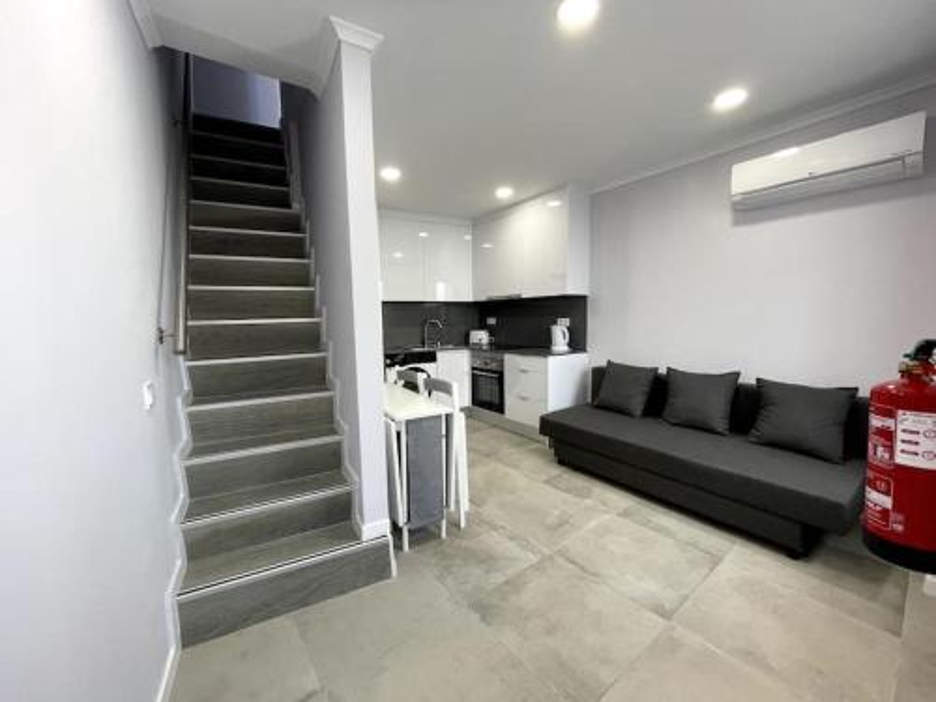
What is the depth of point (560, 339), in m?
4.027
